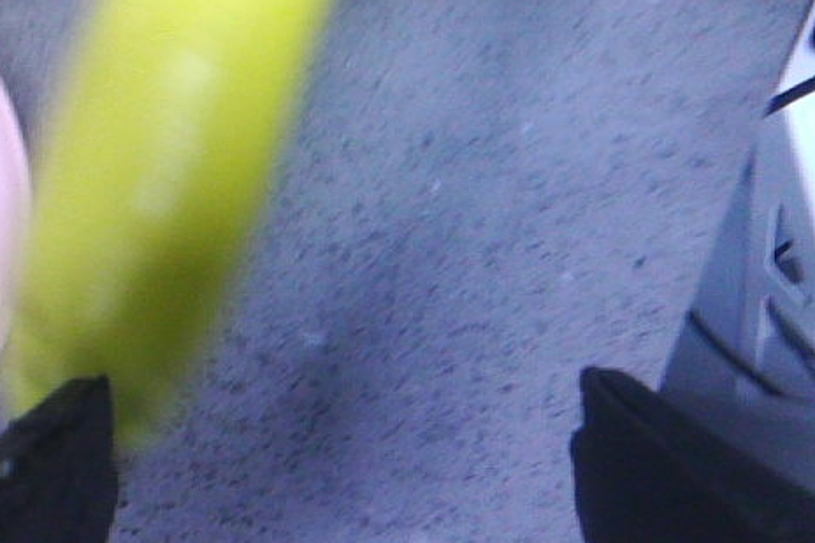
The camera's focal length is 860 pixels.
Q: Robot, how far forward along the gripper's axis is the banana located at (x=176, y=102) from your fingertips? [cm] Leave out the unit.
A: 2.8
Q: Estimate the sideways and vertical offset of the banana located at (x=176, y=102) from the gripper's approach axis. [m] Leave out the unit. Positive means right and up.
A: [-0.024, 0.045]
